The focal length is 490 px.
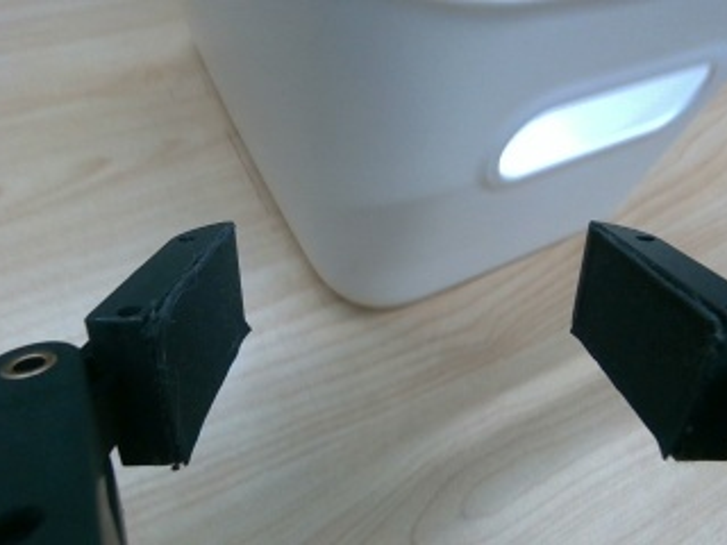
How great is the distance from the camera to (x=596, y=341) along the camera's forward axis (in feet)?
0.334

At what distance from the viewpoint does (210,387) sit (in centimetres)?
9.1

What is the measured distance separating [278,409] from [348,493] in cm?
4.2

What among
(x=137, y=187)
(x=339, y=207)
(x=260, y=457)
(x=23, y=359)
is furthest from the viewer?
(x=137, y=187)

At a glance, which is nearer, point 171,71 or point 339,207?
point 339,207

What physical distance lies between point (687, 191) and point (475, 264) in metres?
0.160

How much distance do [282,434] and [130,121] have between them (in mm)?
190

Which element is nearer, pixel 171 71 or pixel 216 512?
pixel 216 512

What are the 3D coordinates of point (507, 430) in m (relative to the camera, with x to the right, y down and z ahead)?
(0.059, 0.065, 0.199)

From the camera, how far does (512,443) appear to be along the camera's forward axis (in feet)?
0.643

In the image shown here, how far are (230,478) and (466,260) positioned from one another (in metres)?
0.128

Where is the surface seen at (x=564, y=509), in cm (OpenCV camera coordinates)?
(7.7, 9.1, 18.4)

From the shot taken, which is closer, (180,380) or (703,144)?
(180,380)

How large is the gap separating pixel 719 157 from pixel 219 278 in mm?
338

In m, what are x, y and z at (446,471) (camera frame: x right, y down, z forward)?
(0.032, 0.077, 0.188)

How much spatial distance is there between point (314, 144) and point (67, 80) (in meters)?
0.212

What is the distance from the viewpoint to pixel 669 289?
0.080 m

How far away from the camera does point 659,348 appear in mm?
83

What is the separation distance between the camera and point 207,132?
10.63 inches

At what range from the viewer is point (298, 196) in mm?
188

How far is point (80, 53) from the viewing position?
0.294 metres

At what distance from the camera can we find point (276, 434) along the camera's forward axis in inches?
7.49

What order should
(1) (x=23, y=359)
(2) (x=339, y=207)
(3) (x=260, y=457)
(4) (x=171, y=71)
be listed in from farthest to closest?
(4) (x=171, y=71)
(3) (x=260, y=457)
(2) (x=339, y=207)
(1) (x=23, y=359)
